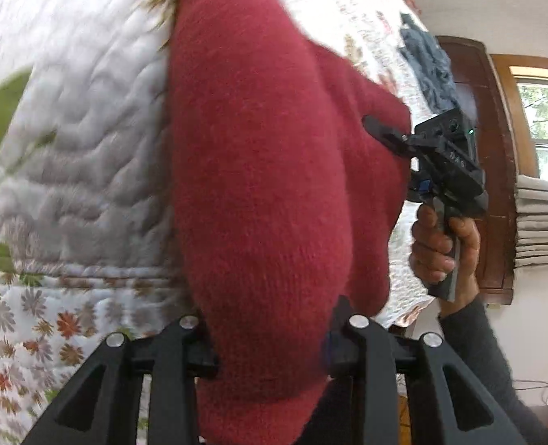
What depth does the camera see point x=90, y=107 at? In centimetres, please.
8.2 cm
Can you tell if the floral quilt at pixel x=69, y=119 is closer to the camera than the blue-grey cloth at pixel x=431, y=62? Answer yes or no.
yes
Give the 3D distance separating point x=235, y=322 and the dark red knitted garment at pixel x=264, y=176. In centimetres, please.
5.5 cm
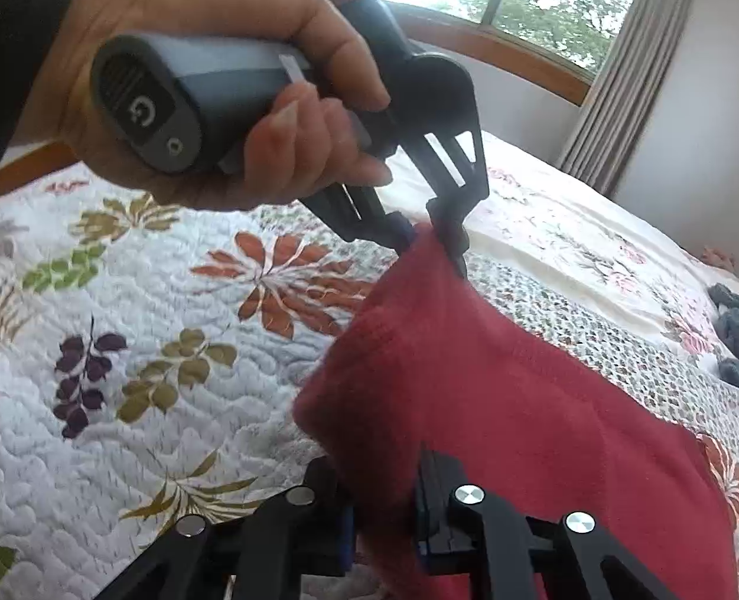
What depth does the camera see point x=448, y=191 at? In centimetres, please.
21.4 cm
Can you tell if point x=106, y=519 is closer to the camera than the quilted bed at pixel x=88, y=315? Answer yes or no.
yes
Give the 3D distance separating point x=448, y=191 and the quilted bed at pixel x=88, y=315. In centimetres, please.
28.1 cm
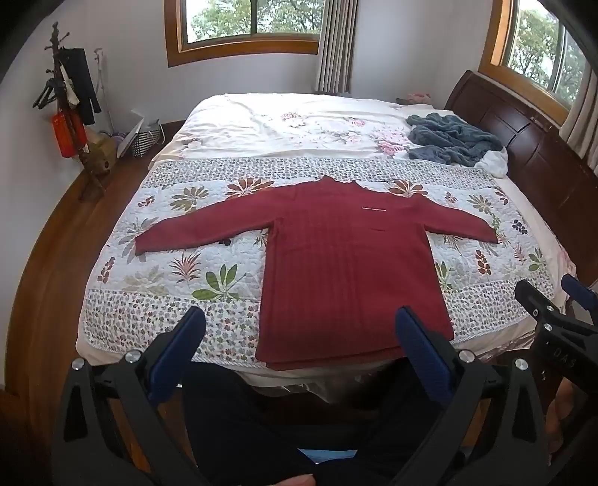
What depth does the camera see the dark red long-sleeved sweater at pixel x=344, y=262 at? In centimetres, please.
56.2 cm
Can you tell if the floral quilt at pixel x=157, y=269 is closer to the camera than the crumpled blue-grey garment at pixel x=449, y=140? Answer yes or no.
yes
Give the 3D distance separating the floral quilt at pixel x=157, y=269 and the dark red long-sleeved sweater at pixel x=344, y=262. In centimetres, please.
48.4 cm
